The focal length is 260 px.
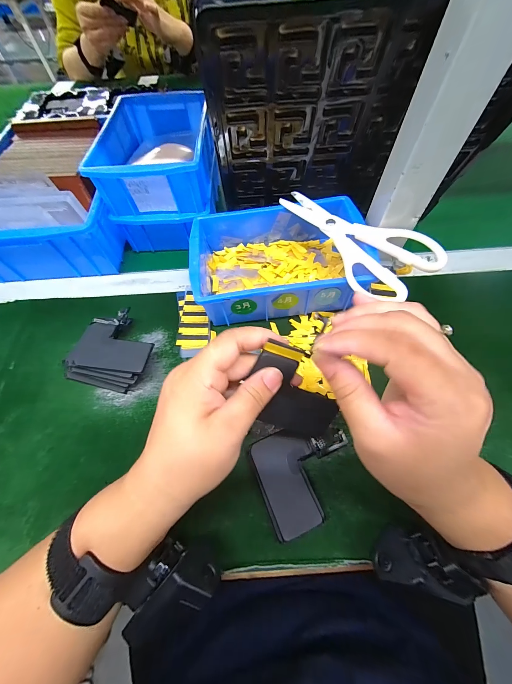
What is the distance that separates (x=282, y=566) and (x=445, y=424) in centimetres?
18.0

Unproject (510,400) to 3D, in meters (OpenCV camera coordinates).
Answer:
(0.257, 0.059, 0.263)

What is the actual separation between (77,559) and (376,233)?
13.98 inches

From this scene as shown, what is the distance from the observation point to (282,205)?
0.318 meters

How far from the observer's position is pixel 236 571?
20.7 centimetres

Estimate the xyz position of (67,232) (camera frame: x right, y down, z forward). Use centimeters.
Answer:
(-21.5, -12.5, 29.8)

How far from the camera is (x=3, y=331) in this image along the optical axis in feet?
1.066

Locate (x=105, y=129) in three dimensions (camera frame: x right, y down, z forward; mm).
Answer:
(-190, -269, 330)

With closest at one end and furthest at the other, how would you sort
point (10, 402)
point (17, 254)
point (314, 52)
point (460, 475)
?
point (460, 475) < point (314, 52) < point (10, 402) < point (17, 254)

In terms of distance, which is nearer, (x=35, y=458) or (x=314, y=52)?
(x=314, y=52)

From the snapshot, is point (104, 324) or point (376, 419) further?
point (104, 324)

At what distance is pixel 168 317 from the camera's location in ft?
1.090

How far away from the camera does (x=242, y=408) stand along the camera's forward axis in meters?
0.152

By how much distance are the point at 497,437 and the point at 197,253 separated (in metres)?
0.357

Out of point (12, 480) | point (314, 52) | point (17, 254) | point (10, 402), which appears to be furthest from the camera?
point (17, 254)

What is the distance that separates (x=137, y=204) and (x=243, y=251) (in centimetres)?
14.1

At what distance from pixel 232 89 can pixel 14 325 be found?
36.5cm

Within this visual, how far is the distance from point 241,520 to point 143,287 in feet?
0.980

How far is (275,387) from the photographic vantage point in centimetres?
17.1

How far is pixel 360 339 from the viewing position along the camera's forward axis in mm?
127

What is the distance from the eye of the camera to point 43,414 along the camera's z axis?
0.277 meters

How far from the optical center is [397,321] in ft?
0.446

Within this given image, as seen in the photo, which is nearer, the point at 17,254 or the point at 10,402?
the point at 10,402
